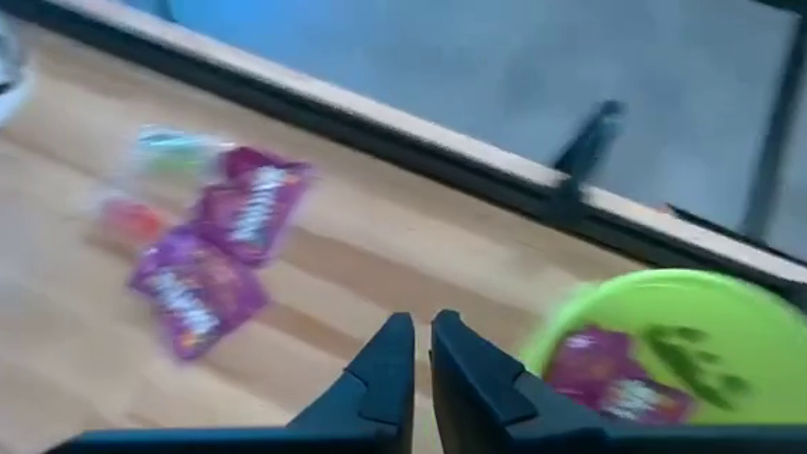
The purple packet at (204, 293) less wide than 30 millimeters? (yes/no) no
the magenta-purple packet at (245, 210) broader than 140 millimeters
(yes/no) no
dist the magenta-purple packet at (245, 210) to the purple packet at (204, 293)? Roughly 63 millimeters in a straight line.
